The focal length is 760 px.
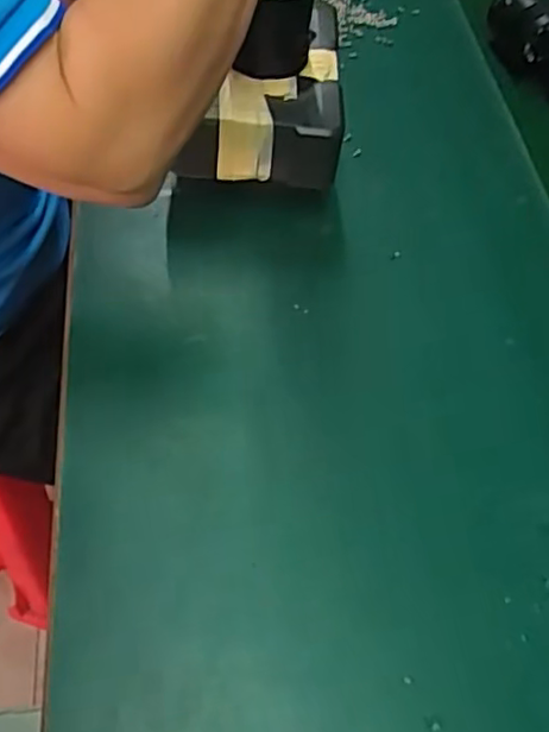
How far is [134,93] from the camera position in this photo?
0.370 m

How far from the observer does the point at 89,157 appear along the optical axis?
0.382 metres

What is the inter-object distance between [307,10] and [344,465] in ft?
0.984

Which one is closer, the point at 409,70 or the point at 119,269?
the point at 119,269

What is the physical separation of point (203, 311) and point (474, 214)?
0.222 meters

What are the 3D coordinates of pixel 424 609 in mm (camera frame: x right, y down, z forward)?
(75, 122, 387)

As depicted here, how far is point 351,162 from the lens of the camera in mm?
588

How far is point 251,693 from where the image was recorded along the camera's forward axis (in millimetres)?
357

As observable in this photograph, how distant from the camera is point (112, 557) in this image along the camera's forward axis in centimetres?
38.3

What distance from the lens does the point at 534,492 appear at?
17.10 inches

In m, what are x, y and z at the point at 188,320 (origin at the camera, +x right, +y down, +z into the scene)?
(-0.055, -0.029, 0.487)

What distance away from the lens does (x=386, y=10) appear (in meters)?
0.724

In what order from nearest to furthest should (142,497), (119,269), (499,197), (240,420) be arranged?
(142,497) → (240,420) → (119,269) → (499,197)

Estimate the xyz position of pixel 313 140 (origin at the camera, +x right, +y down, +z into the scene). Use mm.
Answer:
(25, -145, 493)

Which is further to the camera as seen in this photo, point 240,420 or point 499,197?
point 499,197

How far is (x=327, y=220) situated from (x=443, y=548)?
9.80 inches

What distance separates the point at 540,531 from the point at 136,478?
0.220m

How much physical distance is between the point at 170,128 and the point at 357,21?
1.299 ft

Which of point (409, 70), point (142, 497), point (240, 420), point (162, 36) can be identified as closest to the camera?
point (162, 36)

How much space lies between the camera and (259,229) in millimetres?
538

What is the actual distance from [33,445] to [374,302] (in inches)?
13.18

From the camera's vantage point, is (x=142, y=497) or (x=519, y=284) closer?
(x=142, y=497)

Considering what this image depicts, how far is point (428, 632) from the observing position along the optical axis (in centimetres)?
37.9
